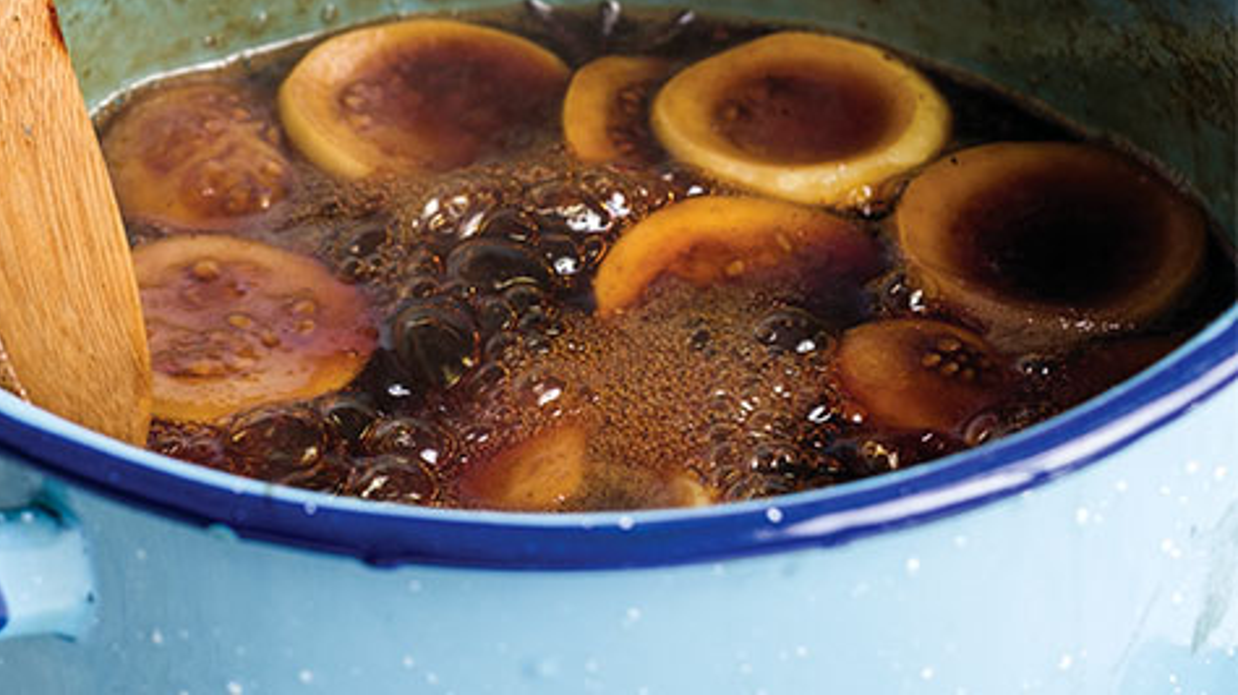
How long would the caramelized guava half located at (1048, 241) be if I held it up to a ruler?
=> Roughly 5.7 centimetres.
